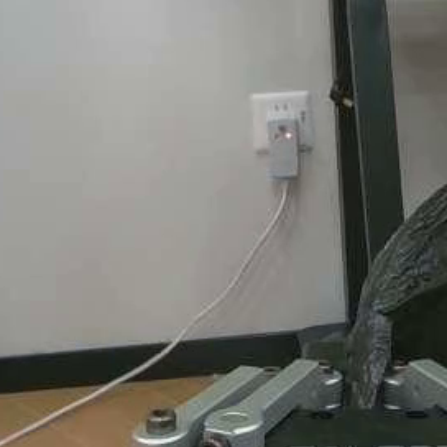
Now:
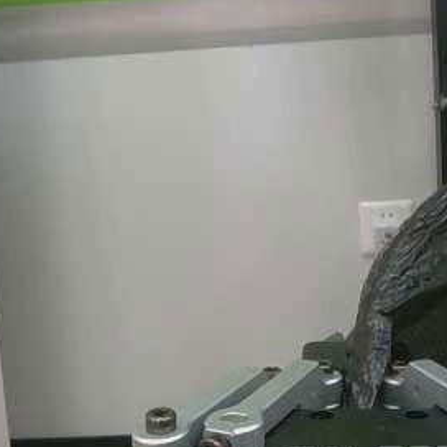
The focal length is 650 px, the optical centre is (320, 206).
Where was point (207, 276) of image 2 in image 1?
[86, 180]
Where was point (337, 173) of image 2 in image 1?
[226, 62]
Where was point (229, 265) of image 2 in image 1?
[109, 167]
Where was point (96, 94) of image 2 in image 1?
out of view
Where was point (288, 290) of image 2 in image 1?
[177, 192]
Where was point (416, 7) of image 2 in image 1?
out of view
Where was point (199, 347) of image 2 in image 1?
[81, 258]
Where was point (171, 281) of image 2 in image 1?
[45, 187]
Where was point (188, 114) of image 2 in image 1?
out of view
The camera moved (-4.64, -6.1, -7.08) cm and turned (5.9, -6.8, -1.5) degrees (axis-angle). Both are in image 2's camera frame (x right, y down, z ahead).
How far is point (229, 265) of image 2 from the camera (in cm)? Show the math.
Match in image 1: (109, 167)
Lens distortion: small
Corrected for the turn = (109, 167) rotated by (-5.9, 6.8, 1.5) degrees = (192, 230)
Parallax in x = 192 - 229 = -37 px
Pixels from centre = 192 - 320 = -128 px
Depth = (focal length · move right - pixels from centre · move ahead) / parallax = (650 · (-4.64) - (-128) · (-7.08)) / (-37) = (-3016 - 906.24) / (-37) = -3922.24 / (-37) = 106.0 cm
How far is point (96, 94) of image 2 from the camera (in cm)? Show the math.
Match in image 1: out of view, so can't triangulate
Depth ≈ 102.9 cm
